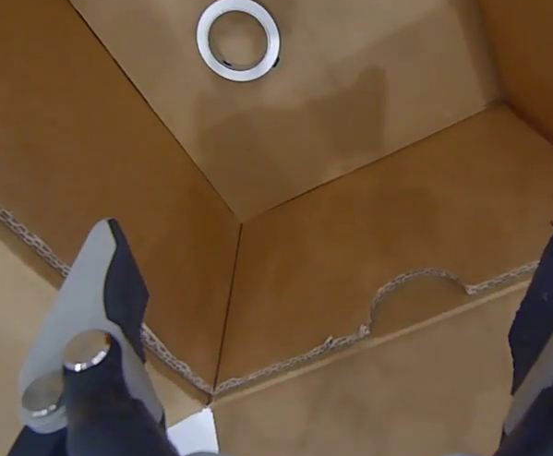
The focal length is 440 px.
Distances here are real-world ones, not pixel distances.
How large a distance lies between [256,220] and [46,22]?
178 millimetres

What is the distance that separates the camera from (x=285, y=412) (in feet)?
0.708

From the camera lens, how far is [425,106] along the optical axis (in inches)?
11.46

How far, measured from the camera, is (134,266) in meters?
0.116

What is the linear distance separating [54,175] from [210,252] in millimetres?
110

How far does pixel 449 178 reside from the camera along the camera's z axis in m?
0.258

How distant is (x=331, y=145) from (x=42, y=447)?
0.257 metres

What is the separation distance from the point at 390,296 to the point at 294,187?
5.50 inches

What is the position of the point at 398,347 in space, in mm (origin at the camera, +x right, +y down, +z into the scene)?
(54, 56, 200)

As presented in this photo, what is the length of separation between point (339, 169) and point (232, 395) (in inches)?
6.66

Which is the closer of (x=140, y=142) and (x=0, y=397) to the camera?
(x=0, y=397)

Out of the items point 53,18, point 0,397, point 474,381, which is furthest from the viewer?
point 53,18

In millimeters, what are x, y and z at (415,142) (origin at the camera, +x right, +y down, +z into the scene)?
(97, -61, 305)

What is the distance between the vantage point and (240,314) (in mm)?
272

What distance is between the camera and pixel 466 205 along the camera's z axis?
23.3cm

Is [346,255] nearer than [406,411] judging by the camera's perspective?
No

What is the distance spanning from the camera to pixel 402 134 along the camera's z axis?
30.3 cm

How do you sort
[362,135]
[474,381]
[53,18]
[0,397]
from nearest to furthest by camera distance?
[474,381] < [0,397] < [53,18] < [362,135]

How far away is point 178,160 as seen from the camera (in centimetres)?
30.9

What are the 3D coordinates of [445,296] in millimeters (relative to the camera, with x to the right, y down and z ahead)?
(76, 33, 199)

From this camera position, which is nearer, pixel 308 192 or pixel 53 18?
pixel 53 18

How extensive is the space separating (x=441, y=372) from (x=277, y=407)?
0.265ft

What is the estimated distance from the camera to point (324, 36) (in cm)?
27.0
